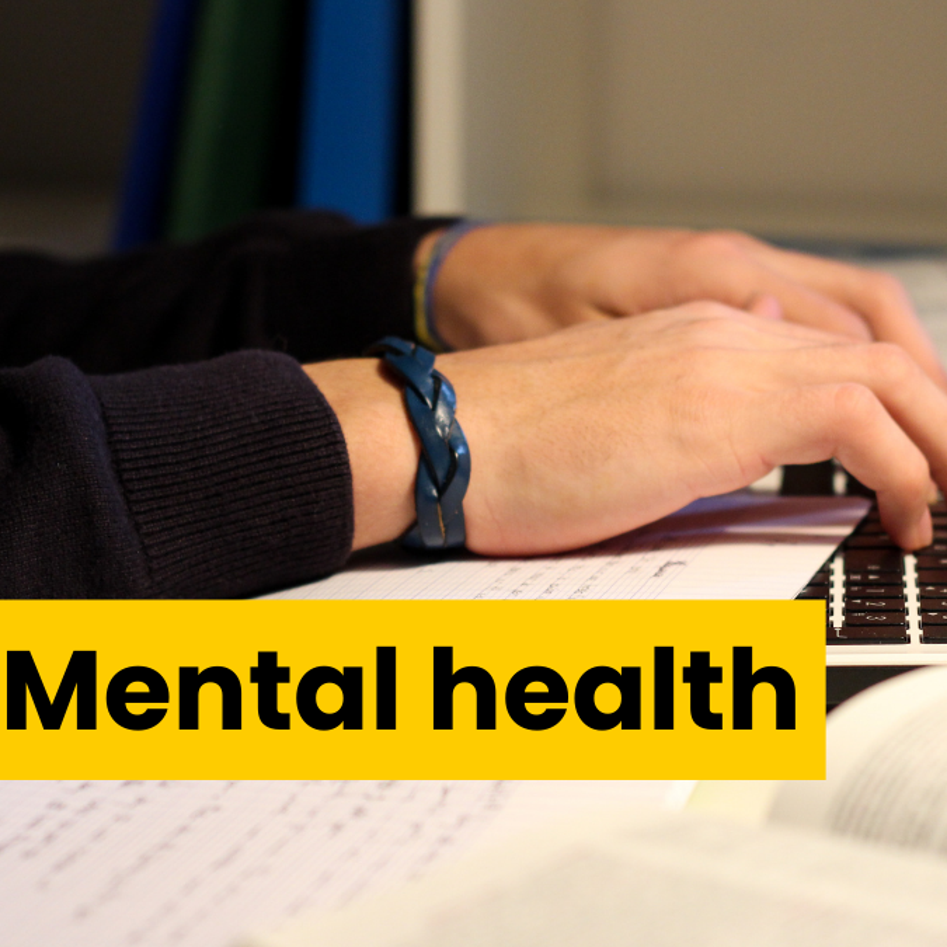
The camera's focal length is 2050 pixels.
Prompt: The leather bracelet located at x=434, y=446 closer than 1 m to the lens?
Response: Yes

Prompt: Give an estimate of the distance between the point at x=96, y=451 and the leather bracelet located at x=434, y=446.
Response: 0.09 m

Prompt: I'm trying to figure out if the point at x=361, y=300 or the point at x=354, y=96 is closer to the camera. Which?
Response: The point at x=361, y=300

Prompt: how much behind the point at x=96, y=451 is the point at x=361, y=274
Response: 0.22 m

